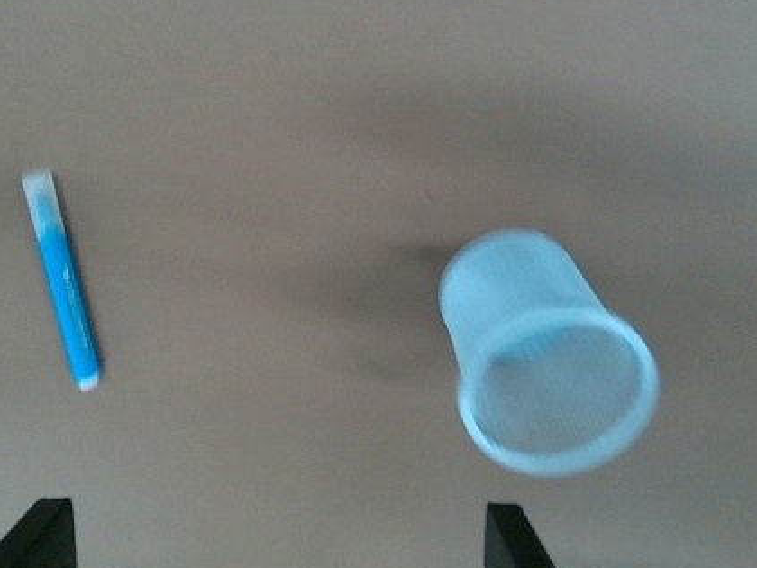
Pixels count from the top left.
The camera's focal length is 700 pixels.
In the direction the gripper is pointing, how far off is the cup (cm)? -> 22.6cm
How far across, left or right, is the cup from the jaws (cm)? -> right by 13.8cm
